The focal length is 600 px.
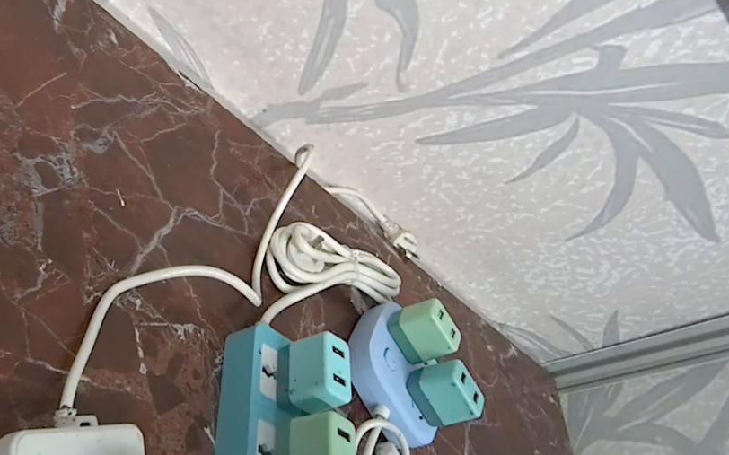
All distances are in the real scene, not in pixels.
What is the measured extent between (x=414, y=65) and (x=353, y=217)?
0.170 metres

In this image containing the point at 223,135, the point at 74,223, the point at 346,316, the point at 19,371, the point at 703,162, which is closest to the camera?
the point at 19,371

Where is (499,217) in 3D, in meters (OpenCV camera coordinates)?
(0.140, -0.014, 0.768)

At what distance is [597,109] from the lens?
655 mm

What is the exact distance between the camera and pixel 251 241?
1.703 feet

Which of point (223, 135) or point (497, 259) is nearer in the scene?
point (223, 135)

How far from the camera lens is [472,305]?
88.9 centimetres

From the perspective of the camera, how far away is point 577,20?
57.6 centimetres

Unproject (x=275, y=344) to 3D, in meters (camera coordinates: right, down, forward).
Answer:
(-0.068, 0.078, 0.447)

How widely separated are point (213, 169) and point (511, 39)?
11.30 inches

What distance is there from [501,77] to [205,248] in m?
0.324

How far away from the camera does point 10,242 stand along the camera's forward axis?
0.321m

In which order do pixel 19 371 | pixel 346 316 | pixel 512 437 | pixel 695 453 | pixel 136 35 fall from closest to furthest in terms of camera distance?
pixel 19 371 → pixel 136 35 → pixel 346 316 → pixel 512 437 → pixel 695 453

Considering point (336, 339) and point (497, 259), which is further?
point (497, 259)

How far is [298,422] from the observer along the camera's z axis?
0.407m

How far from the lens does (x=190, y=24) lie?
20.81 inches

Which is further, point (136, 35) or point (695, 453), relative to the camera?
point (695, 453)

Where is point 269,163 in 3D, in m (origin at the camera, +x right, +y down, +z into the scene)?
(-0.094, -0.058, 0.587)

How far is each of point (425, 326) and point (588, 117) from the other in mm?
257

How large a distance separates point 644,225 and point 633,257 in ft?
0.187

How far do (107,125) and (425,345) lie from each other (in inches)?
12.89

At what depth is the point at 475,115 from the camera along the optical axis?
0.647 meters

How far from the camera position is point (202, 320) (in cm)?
43.7
